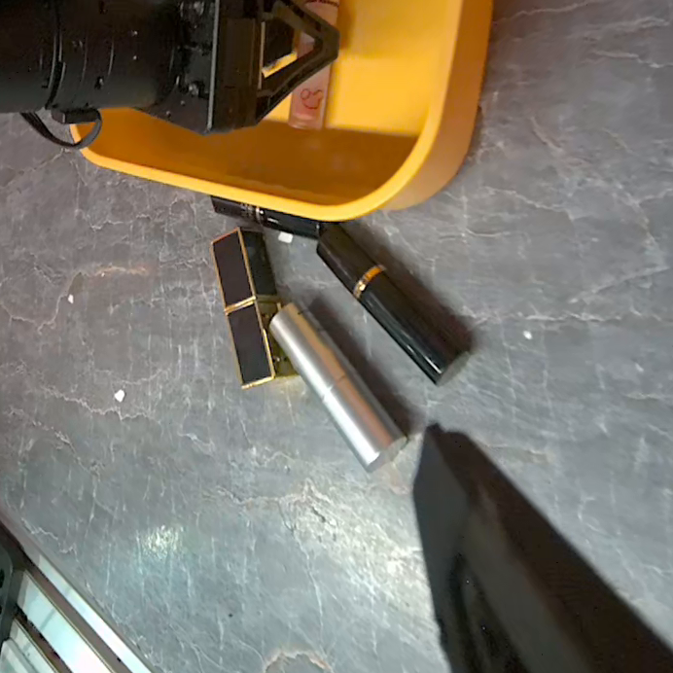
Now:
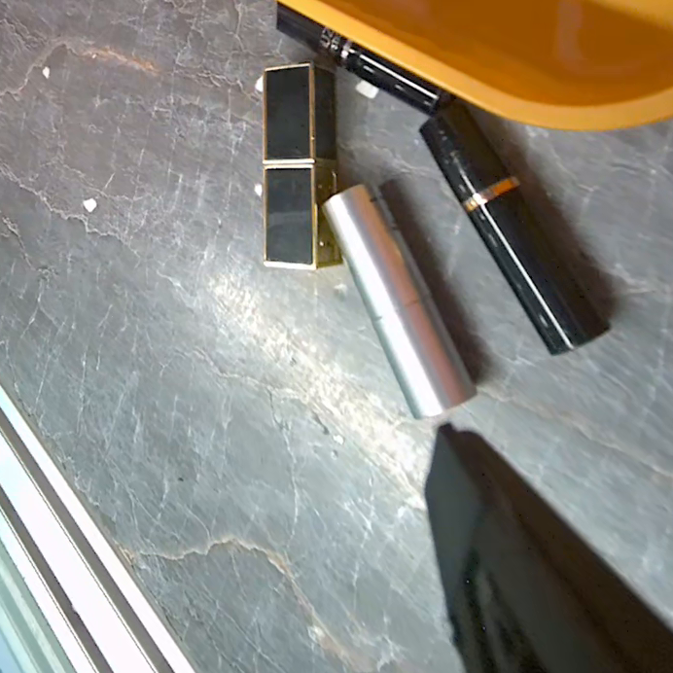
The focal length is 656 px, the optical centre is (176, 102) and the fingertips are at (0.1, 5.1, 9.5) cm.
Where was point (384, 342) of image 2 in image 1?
[335, 421]
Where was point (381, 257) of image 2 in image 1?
[310, 350]
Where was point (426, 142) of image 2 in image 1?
[322, 259]
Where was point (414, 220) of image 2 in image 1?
[337, 322]
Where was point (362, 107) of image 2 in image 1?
[285, 251]
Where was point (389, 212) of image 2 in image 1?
[316, 319]
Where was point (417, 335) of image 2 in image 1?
[349, 402]
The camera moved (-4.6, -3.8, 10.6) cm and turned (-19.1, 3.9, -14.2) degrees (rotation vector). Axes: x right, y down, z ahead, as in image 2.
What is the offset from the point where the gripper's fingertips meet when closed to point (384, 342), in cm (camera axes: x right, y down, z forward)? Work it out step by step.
Match in image 1: (335, 421)
Lens distortion: small
Corrected for the turn = (335, 421) rotated by (19.1, -3.9, 14.2) degrees = (227, 201)
Shift in x = 227 − 384 = -157 px
Pixels from centre = 227 − 176 = 51 px
Depth = (focal length × move right − pixels from centre × move ahead) ÷ shift = (656 × (-4.6) − 51 × 10.6) ÷ (-157) = (-3017.6 − 540.6) ÷ (-157) = -3558.2 ÷ (-157) = 22.7 cm
Right of the camera ≈ 7.2 cm
Down from the camera ≈ 7.8 cm
Offset = (right, down, depth) − fingertips = (7.2, 7.8, 22.7) − (0.1, 5.1, 9.5) = (7.1, 2.7, 13.2) cm
Is that point where the fingertips would close? no
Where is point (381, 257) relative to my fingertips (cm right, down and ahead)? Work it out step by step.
Match in image 1: (310, 350)
Lens distortion: small
Corrected for the turn = (310, 350) rotated by (19.1, -3.9, 14.2) degrees = (223, 139)
Shift in x = 223 − 381 = -158 px
Pixels from centre = 223 − 176 = 47 px
Depth = (focal length × move right − pixels from centre × move ahead) ÷ shift = (656 × (-4.6) − 47 × 10.6) ÷ (-158) = (-3017.6 − 498.2) ÷ (-158) = -3515.8 ÷ (-158) = 22.3 cm
Right of the camera ≈ 7.0 cm
Down from the camera ≈ 4.9 cm
Offset = (right, down, depth) − fingertips = (7.0, 4.9, 22.3) − (0.1, 5.1, 9.5) = (6.9, -0.2, 12.8) cm
Is that point where the fingertips would close? no
